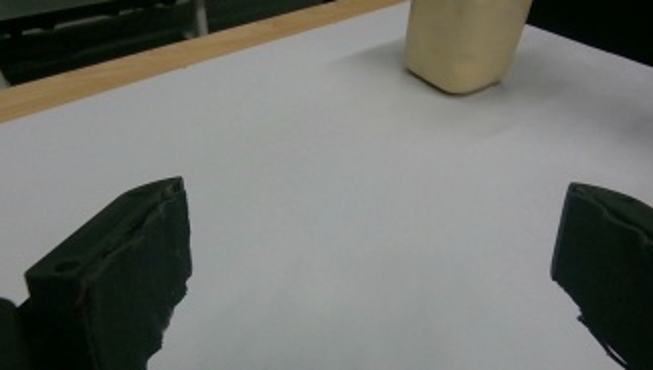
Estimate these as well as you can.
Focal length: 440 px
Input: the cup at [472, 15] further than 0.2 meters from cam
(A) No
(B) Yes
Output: B
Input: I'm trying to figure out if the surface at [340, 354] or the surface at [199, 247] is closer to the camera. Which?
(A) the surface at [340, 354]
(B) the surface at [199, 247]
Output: A
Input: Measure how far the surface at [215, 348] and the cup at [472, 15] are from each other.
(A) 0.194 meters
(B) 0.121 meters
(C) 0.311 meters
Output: C
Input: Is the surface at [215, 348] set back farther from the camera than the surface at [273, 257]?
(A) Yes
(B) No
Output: B
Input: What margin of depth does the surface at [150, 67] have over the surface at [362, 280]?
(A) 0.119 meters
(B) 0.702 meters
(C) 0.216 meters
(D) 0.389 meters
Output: C
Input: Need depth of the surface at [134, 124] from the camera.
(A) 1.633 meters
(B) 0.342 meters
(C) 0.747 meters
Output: B
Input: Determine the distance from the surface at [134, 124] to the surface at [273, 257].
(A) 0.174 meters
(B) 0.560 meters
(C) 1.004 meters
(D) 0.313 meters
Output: A
